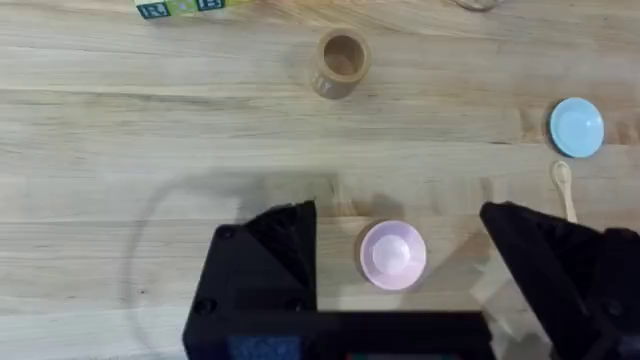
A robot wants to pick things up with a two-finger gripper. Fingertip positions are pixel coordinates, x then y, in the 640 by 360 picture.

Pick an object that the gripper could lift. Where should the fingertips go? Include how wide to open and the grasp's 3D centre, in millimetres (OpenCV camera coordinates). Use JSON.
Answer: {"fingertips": [[307, 48], [368, 84]], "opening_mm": 79, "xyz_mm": [24, -131, 408]}

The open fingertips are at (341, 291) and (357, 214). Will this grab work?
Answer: No

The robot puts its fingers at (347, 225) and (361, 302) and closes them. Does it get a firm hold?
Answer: No

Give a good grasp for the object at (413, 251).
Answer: [[380, 291], [401, 217]]

